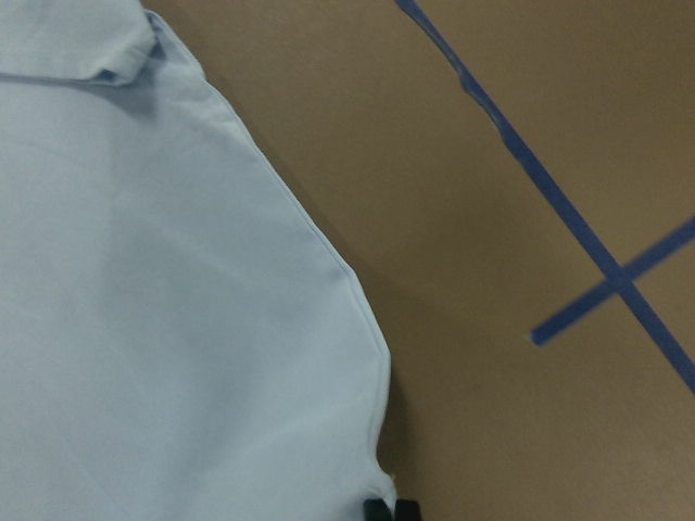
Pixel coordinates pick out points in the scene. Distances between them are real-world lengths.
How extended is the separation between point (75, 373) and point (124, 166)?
0.13 meters

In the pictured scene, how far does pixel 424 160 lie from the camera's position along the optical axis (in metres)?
0.30

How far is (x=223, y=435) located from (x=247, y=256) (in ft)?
0.34

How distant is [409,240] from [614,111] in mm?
141

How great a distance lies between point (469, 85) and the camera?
30.1cm

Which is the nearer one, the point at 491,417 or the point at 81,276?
the point at 491,417

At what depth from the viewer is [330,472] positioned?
21.9cm

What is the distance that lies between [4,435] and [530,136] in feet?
1.19

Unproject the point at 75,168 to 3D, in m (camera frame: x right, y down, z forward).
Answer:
(-0.173, -0.057, 0.318)

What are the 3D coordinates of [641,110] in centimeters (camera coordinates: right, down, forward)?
(17.0, -8.7, 29.1)

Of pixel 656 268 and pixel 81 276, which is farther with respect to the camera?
pixel 81 276

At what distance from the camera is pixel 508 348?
0.28 metres

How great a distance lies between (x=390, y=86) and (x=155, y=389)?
230 mm

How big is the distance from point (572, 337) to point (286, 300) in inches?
6.46

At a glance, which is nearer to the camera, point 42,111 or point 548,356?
point 548,356

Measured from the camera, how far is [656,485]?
0.881 feet

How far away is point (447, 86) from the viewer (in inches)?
11.94

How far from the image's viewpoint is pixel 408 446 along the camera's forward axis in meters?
0.28

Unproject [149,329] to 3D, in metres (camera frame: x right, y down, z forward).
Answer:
(-0.120, 0.042, 0.302)

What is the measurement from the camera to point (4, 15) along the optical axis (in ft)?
1.10

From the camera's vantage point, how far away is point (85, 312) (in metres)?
0.31
